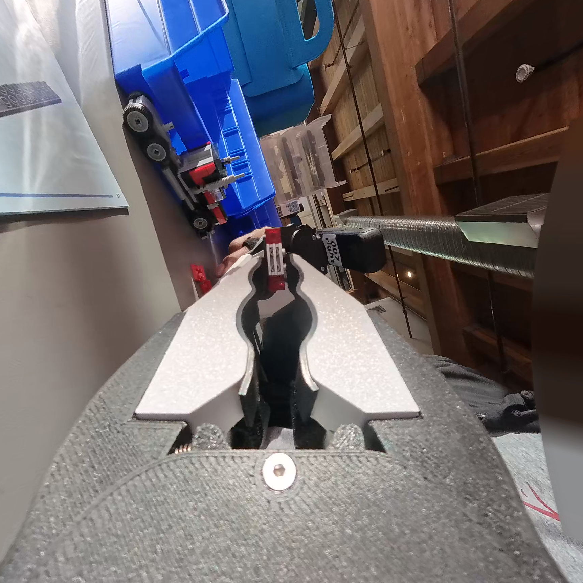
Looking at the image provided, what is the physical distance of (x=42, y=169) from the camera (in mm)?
107

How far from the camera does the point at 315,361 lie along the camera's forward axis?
77mm

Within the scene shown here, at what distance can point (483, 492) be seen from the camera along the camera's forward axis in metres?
0.05

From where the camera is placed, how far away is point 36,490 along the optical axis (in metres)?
0.07

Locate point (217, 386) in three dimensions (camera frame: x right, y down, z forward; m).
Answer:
(-0.019, 0.024, 0.069)

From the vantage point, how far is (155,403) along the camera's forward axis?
0.213ft

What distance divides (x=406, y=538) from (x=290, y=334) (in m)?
0.34

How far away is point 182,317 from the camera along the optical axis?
3.58 inches

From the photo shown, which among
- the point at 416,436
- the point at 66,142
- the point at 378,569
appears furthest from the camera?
the point at 66,142

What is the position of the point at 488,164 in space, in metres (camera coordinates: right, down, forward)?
(1.989, -1.290, 2.866)

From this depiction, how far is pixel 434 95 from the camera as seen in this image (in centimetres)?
350.9

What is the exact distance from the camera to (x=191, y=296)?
0.22 metres

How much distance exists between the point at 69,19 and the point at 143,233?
14.7 cm

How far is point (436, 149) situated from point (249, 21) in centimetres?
397.1

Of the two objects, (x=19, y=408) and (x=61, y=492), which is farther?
(x=19, y=408)

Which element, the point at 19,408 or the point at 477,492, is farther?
the point at 19,408

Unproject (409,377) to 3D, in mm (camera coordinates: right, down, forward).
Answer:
(31, 23, 74)

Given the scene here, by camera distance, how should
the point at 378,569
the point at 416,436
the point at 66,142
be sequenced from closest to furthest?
the point at 378,569 < the point at 416,436 < the point at 66,142

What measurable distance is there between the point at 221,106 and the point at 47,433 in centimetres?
50.9

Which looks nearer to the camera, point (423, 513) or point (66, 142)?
point (423, 513)

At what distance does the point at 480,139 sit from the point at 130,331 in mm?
4154

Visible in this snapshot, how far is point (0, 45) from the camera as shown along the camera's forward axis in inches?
4.13
